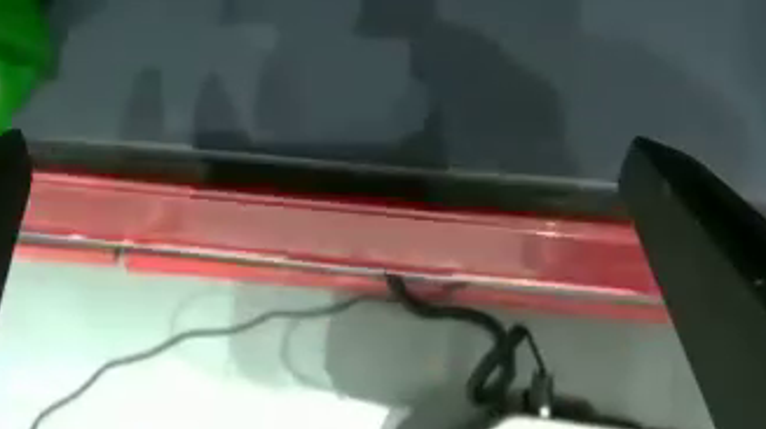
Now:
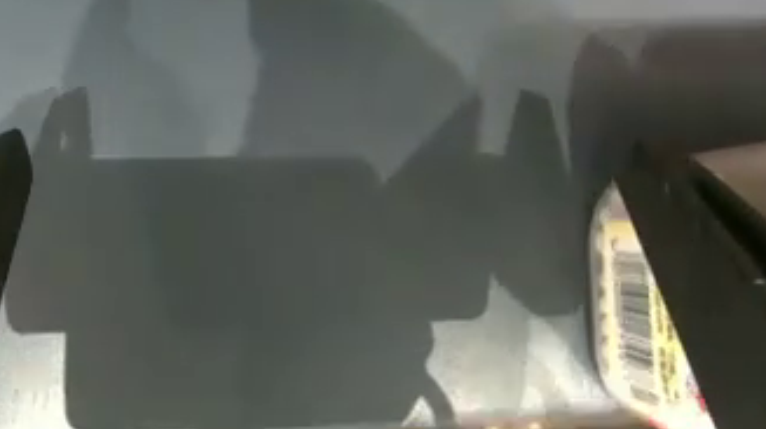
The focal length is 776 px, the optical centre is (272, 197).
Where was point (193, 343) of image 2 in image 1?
[553, 112]
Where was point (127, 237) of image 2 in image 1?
[514, 31]
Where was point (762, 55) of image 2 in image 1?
out of view
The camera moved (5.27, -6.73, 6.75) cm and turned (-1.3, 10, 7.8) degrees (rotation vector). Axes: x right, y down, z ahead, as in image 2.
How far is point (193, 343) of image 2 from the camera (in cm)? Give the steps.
In image 1: (553, 112)
Lens distortion: small
Corrected for the turn = (553, 112) rotated by (1.3, -10, -7.8) degrees = (394, 71)
Disparity in y = 71 - 343 = -272 px
Pixels from centre = 71 - 197 = -126 px
Depth = (focal length · move down - pixels from centre · move ahead) / disparity = (776 · (-6.73) - (-126) · 6.75) / (-272) = (-5222.48 - (-850.5)) / (-272) = -4371.98 / (-272) = 16.1 cm
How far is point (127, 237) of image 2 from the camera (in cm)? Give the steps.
In image 1: (514, 31)
Lens distortion: small
Corrected for the turn = (514, 31) rotated by (1.3, -10, -7.8) degrees = (348, -3)
Disparity in y = -3 - 237 = -240 px
Pixels from centre = -3 - 197 = -200 px
Depth = (focal length · move down - pixels from centre · move ahead) / disparity = (776 · (-6.73) - (-200) · 6.75) / (-240) = (-5222.48 - (-1350)) / (-240) = -3872.48 / (-240) = 16.1 cm
